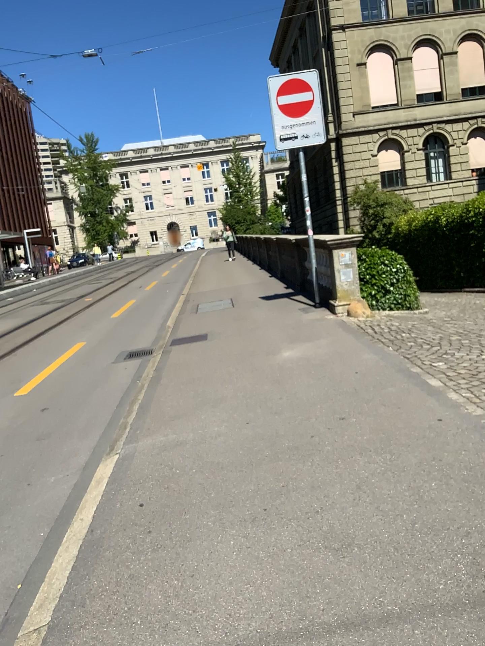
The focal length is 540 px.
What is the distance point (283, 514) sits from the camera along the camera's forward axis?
265cm

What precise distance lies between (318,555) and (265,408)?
6.21ft

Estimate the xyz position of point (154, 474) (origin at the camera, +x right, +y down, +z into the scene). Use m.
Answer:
(-0.55, 0.94, 3.32)

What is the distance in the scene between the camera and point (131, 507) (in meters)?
2.97

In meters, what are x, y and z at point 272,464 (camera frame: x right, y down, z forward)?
(0.18, 0.85, 3.23)

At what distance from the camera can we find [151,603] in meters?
2.17

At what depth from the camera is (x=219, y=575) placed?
7.43 ft

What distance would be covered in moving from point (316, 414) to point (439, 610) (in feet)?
6.71

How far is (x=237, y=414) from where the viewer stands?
162 inches

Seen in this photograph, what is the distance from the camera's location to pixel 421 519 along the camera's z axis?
2.43 metres

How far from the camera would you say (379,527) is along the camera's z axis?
95.4 inches

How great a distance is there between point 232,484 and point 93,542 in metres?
0.79

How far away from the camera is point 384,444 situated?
10.6 ft

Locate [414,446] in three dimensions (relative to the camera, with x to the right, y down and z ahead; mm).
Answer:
(989, 727, 3135)

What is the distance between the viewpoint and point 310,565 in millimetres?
2234

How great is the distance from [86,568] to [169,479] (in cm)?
81
